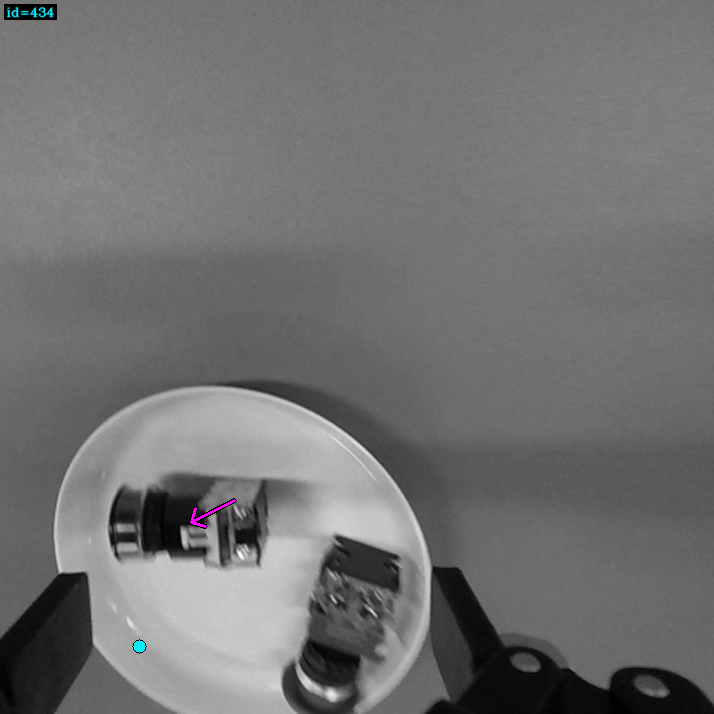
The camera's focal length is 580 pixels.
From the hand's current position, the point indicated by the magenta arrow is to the left.
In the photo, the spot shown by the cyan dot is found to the left of the gripper.
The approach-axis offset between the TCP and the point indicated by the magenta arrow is 8.2 cm.
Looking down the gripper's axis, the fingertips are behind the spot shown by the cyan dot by 13.4 cm.
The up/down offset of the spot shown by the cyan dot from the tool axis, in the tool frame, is 10.1 cm down.
